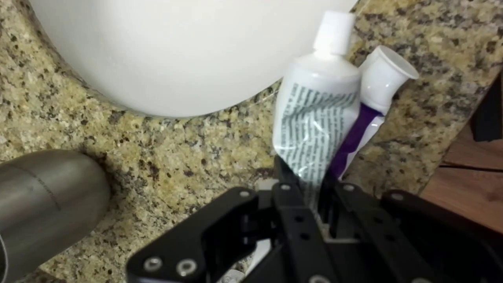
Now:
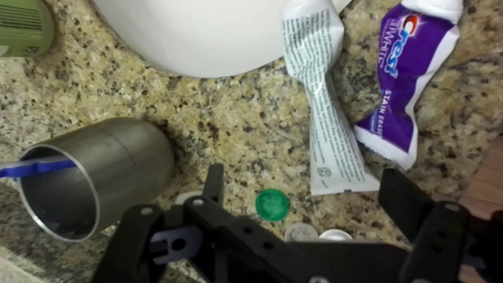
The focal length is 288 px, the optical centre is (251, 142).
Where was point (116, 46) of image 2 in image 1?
[56, 70]
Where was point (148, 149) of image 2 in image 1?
[79, 189]
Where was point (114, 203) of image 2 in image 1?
[29, 252]
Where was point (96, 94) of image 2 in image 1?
[30, 116]
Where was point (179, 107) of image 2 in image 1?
[120, 142]
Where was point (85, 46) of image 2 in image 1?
[21, 65]
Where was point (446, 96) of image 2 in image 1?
[371, 169]
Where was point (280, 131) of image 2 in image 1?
[220, 180]
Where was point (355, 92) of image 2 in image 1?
hidden
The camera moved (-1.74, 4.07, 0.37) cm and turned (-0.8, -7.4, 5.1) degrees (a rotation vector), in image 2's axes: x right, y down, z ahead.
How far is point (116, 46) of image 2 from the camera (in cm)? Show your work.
Same point in image 1: (56, 70)
Lens distortion: small
Without the rotation = (56, 70) rotated by (0.8, 7.4, -5.1) degrees = (100, 86)
Shift in y = 86 - 46 = 40 px
Pixels from centre = 86 - 142 = -56 px
Depth = (focal length × move down - pixels from centre × move ahead) / shift = (288 × 4.07 - (-56) × 0.37) / 40 = (1172.16 - (-20.72)) / 40 = 1192.88 / 40 = 29.8 cm
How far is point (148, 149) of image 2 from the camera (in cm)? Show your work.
Same point in image 1: (79, 189)
Lens distortion: small
Without the rotation = (79, 189) rotated by (0.8, 7.4, -5.1) degrees = (131, 195)
Shift in y = 195 - 149 = 46 px
Pixels from centre = 195 - 142 = 53 px
Depth = (focal length × move down - pixels from centre × move ahead) / shift = (288 × 4.07 - 53 × 0.37) / 46 = (1172.16 - 19.61) / 46 = 1152.55 / 46 = 25.1 cm
